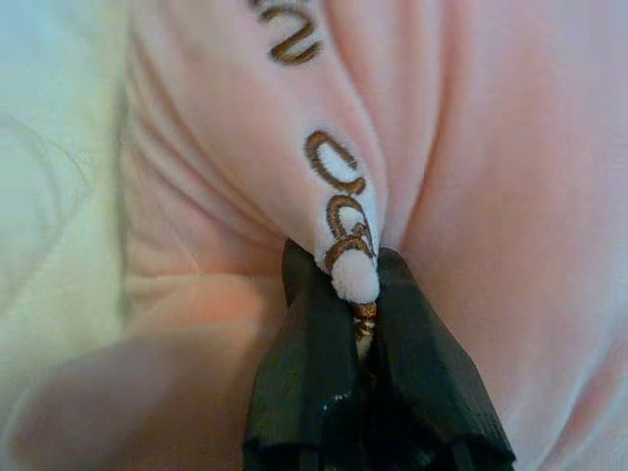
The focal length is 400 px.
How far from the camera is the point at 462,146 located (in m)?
0.09

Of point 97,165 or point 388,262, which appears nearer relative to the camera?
point 388,262

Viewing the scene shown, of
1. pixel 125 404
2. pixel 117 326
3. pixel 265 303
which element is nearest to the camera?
pixel 125 404

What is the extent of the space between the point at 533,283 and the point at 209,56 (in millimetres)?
81

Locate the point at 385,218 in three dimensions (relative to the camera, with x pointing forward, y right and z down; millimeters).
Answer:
(90, 15, -4)

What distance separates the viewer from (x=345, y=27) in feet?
0.26

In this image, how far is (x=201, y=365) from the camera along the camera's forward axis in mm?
81

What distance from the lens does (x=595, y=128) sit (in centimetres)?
8.0

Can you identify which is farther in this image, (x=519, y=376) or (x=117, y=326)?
(x=117, y=326)

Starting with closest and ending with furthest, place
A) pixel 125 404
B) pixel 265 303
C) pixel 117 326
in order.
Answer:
pixel 125 404, pixel 265 303, pixel 117 326

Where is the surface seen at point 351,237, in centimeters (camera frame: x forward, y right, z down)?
(7.2, 0.6, 0.0)

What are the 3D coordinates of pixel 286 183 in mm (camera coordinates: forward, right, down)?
(77, -6, -10)

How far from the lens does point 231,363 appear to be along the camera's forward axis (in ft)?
0.27

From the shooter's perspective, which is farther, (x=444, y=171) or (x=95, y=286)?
(x=95, y=286)

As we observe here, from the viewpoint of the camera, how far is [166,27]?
0.293 feet

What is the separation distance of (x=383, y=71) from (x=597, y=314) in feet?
0.21

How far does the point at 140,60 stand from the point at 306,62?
0.05m

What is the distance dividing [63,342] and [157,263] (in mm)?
39

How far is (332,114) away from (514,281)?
1.98 inches

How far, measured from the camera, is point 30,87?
0.506ft

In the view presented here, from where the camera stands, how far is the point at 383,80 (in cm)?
8.1

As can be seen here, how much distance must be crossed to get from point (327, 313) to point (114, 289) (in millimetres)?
97

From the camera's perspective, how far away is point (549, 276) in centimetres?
8.0
